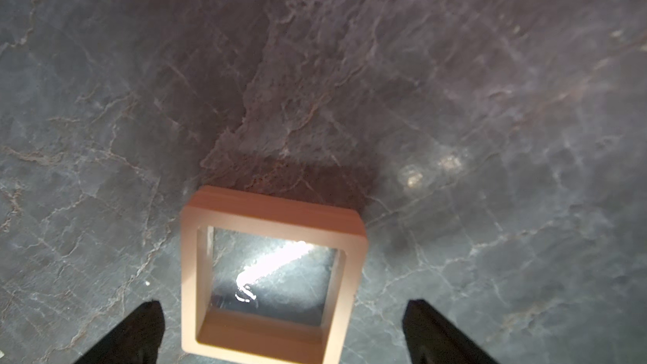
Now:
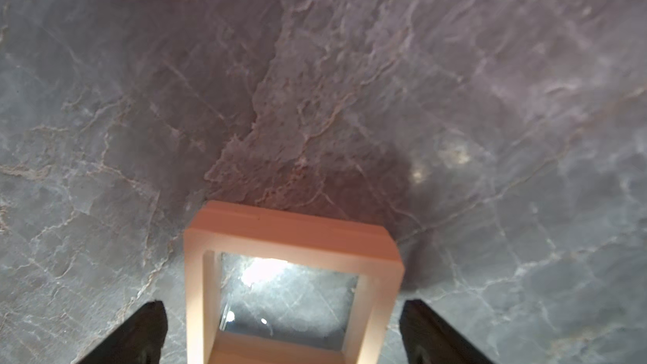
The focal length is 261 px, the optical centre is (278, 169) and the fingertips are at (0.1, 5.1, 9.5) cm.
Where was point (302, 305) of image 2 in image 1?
[285, 283]
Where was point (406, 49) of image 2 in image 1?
[371, 57]
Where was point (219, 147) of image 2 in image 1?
[213, 138]
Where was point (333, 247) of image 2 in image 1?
[311, 224]
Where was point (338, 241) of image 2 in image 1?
[314, 219]
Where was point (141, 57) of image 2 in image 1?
[147, 58]
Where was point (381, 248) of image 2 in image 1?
[352, 226]
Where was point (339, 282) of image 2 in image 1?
[317, 261]
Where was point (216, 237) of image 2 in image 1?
[208, 214]
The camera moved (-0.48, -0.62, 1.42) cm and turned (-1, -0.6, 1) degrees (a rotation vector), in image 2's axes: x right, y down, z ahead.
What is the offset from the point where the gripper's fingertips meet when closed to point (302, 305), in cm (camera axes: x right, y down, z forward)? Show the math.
Match in image 1: (285, 283)
Lens distortion: small
Without the rotation = (285, 283) rotated by (1, 0.6, -1) degrees = (290, 277)
Shift in y = 277 - 305 = -28 px
Pixels from centre = 277 - 169 = 108 px
Depth = (focal length · move down - pixels from centre · move ahead) / shift = (261 · (-0.62) - 108 · 1.42) / (-28) = (-161.82 - 153.36) / (-28) = -315.18 / (-28) = 11.3 cm
Right of the camera ≈ 1.0 cm
Down from the camera ≈ 5.5 cm
From the fingertips = (right, down, depth) - fingertips = (1.0, 5.5, 11.3) - (0.1, 5.1, 9.5) = (0.9, 0.4, 1.8) cm
Would closing now pinch that exact spot? maybe
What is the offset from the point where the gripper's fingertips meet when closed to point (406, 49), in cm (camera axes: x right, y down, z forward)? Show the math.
Match in image 1: (371, 57)
Lens distortion: small
Without the rotation = (371, 57) rotated by (1, 0.6, -1) degrees = (373, 49)
Shift in x = 373 - 406 = -33 px
Pixels from centre = 373 - 278 = 95 px
Depth = (focal length · move right - pixels from centre · move ahead) / shift = (261 · (-0.48) - 95 · 1.42) / (-33) = (-125.28 - 134.9) / (-33) = -260.18 / (-33) = 7.9 cm
Right of the camera ≈ 3.9 cm
Down from the camera ≈ -3.4 cm
From the fingertips = (right, down, depth) - fingertips = (3.9, -3.4, 7.9) - (0.1, 5.1, 9.5) = (3.8, -8.5, -1.6) cm
Would closing now pinch that exact spot? no
